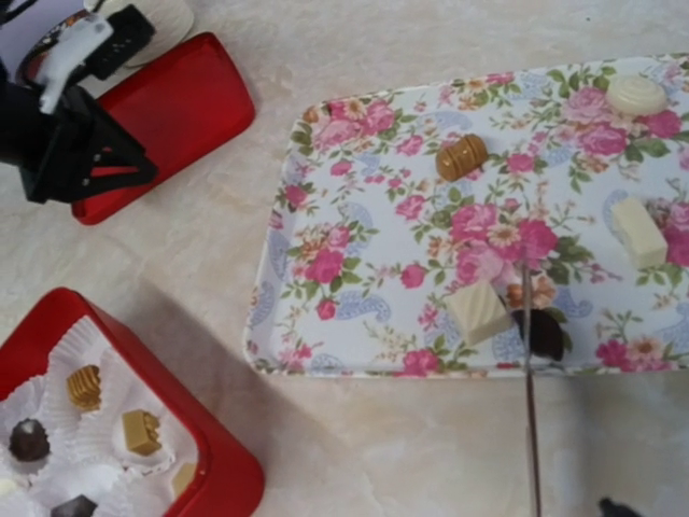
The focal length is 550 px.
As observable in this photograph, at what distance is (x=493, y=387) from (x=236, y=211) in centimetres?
22.3

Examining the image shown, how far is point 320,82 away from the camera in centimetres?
44.4

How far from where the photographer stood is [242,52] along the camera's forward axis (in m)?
0.514

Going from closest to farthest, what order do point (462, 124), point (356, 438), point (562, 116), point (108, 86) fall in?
point (356, 438) → point (562, 116) → point (462, 124) → point (108, 86)

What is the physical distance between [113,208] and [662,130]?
16.26 inches

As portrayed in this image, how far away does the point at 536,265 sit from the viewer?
287 mm

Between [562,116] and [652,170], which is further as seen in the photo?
[562,116]

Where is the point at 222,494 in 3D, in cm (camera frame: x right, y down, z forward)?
(-5.5, 11.0, 24.2)

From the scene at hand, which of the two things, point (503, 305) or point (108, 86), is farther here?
point (108, 86)

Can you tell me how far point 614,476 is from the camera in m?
0.222

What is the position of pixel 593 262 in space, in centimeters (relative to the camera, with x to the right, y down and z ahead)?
(13.5, 0.2, 27.6)

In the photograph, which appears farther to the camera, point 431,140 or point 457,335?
point 431,140

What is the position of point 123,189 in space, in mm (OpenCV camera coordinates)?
(-186, -60, 453)

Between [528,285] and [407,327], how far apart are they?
0.223 feet

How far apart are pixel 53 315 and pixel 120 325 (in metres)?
0.048

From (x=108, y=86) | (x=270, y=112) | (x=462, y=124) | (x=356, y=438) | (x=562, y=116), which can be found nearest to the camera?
(x=356, y=438)

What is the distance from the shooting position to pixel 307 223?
14.19 inches

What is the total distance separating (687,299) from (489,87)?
0.196 metres

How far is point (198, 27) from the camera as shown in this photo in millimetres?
579

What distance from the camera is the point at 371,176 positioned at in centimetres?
36.3

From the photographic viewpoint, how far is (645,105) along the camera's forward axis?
31.3 centimetres

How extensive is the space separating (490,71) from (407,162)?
102 millimetres

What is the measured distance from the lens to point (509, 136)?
34.1 cm
